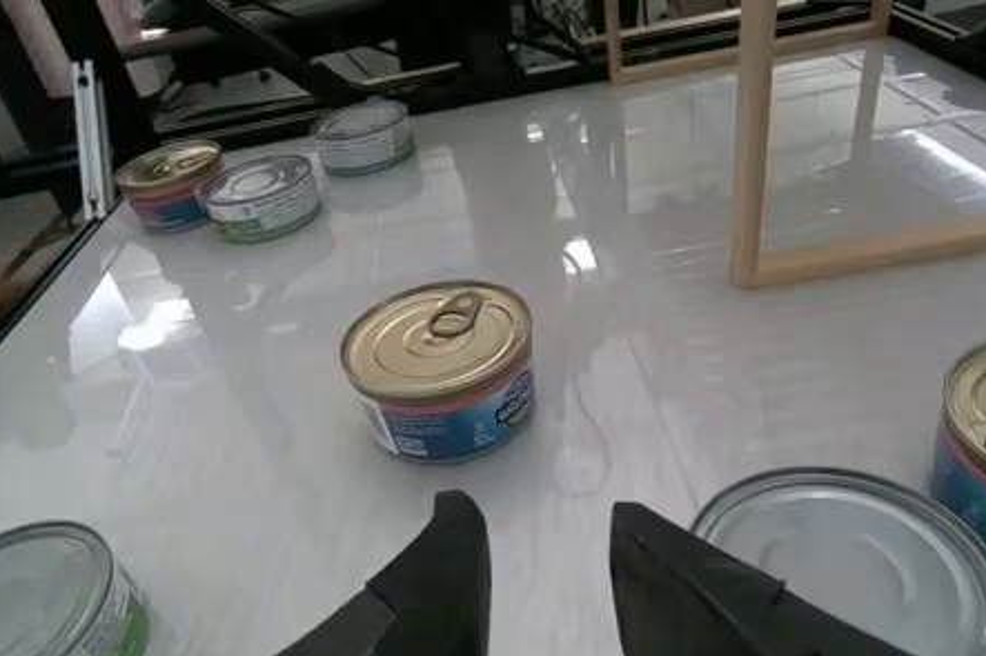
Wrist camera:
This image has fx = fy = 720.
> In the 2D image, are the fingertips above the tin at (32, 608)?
yes
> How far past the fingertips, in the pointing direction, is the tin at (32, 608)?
4.3 inches
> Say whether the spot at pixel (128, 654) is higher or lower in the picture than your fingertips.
lower
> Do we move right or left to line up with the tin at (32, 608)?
left
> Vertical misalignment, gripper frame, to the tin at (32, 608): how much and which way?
down: 3.9 inches
